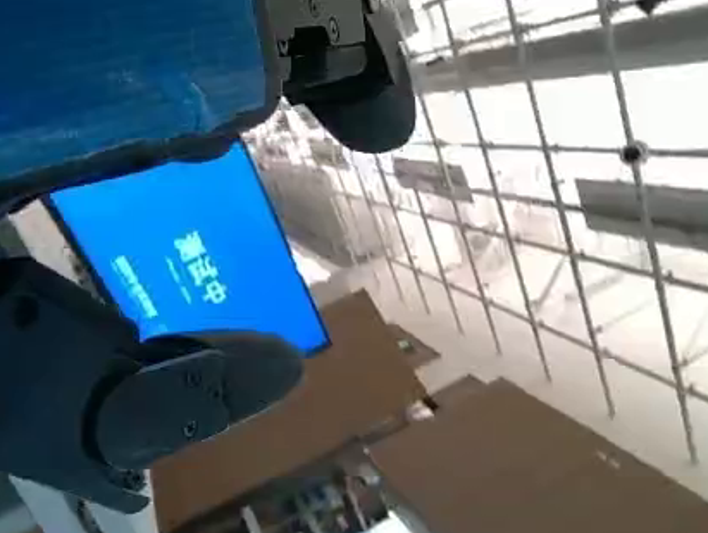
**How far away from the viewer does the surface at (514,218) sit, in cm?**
I'd estimate 442.3 centimetres.

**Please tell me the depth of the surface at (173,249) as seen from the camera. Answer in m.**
I'd estimate 1.281 metres.

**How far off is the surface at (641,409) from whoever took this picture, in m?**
3.805 metres.

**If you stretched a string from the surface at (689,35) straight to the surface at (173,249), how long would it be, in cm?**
230.7 centimetres

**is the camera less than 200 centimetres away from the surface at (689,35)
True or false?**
false

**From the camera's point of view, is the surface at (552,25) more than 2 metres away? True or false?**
true

